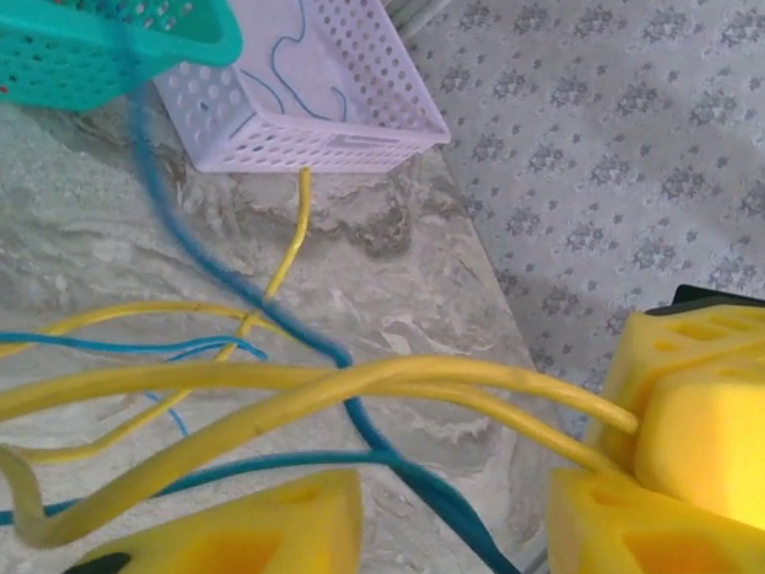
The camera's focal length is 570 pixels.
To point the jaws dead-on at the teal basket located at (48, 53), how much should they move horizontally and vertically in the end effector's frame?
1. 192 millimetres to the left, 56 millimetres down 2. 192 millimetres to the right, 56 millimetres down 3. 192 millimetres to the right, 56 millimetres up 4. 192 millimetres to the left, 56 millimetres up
4. 192 millimetres to the left, 56 millimetres up
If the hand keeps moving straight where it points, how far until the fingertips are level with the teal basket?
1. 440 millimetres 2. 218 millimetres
2. 218 millimetres
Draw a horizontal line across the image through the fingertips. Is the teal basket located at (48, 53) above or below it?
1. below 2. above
2. above
